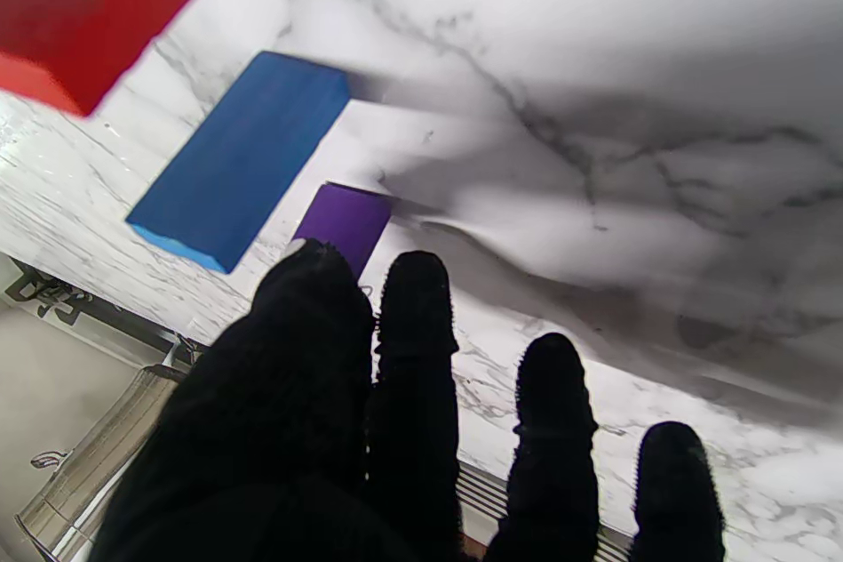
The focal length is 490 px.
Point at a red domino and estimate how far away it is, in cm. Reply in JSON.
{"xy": [44, 32], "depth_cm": 4.9}
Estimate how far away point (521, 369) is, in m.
0.133
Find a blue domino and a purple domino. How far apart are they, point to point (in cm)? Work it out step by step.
Blue domino: pixel (202, 212), depth: about 8.1 cm
Purple domino: pixel (348, 212), depth: about 11.4 cm
Gap in the image plane: about 2.1 cm
Depth gap = 11.4 - 8.1 = 3.3 cm
Total distance = sqrt(gap in the image plane^2 + depth gap^2) = sqrt(2.1^2 + 3.3^2) = 3.9 cm
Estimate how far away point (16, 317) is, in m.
0.757
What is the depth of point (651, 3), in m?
0.057
